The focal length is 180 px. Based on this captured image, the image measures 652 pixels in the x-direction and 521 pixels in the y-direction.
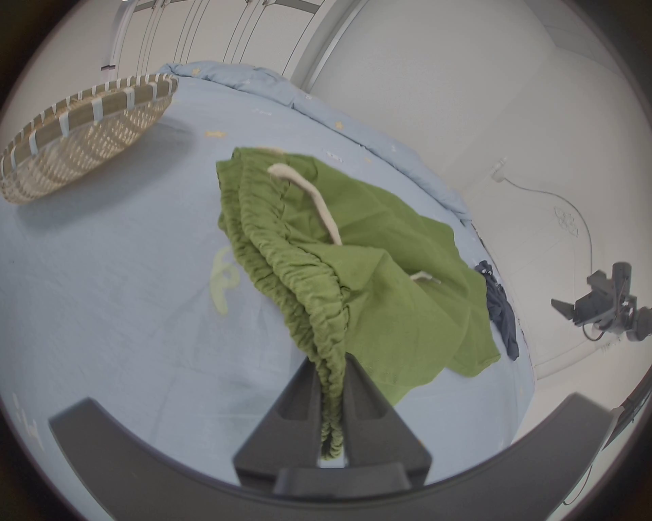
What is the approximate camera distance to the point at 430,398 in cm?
14.0

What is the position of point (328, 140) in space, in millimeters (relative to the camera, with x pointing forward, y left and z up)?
(417, -7, 324)

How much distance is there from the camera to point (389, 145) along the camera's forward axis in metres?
0.605

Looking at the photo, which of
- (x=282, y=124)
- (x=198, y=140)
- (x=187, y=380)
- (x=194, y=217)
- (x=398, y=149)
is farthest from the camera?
(x=398, y=149)

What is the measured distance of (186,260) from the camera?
0.107 metres

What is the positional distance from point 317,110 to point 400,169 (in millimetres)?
402

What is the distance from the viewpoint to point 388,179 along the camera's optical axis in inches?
18.49

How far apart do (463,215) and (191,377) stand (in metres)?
1.140

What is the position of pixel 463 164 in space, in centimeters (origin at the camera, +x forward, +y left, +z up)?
(131.0, -134.3, 94.3)

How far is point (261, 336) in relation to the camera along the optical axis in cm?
10.8

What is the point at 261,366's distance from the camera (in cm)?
9.7

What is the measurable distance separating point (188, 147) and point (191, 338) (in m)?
0.226

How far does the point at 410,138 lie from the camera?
1.328 meters

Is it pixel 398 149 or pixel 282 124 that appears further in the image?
pixel 398 149

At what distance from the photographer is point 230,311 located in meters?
0.106

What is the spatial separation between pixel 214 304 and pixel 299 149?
30.4cm

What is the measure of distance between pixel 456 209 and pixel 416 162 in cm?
33.4

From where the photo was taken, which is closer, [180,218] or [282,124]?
[180,218]

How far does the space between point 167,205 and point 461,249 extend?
0.705 metres

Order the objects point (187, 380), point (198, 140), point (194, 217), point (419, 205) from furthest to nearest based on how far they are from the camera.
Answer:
point (419, 205)
point (198, 140)
point (194, 217)
point (187, 380)

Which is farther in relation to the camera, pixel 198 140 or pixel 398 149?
pixel 398 149

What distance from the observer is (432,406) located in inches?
5.30

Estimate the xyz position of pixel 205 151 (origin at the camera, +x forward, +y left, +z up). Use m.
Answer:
(0.173, 0.152, 0.139)
